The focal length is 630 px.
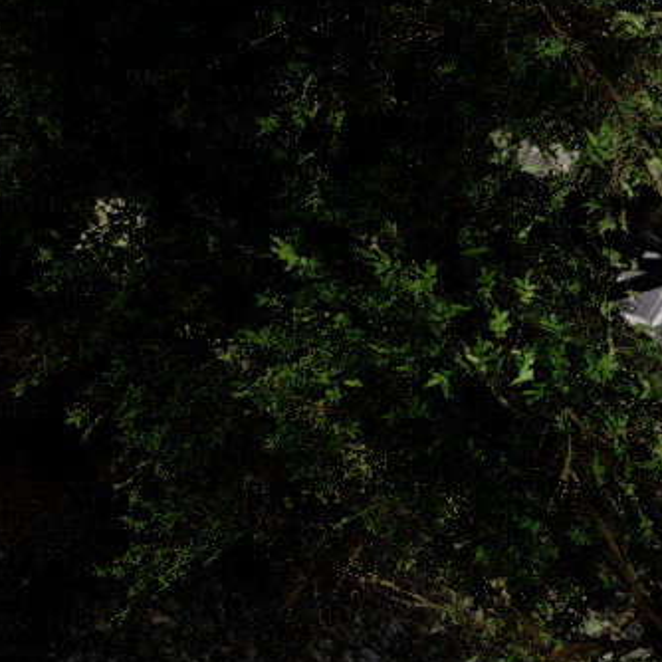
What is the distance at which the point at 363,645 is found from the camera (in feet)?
31.2

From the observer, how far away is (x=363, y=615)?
9969 millimetres

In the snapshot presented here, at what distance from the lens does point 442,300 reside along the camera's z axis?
6.44 feet

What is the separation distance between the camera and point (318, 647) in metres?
8.95

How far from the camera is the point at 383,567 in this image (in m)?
11.2

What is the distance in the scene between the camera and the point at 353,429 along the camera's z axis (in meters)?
2.01

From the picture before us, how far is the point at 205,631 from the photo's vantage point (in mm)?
7934

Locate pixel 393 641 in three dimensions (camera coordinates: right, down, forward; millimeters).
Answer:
(697, 4084, 9949)

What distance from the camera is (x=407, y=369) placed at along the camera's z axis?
2.15 metres

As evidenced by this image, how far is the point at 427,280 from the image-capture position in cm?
193

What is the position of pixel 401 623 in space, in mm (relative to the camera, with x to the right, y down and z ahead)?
(845, 4014, 10367)
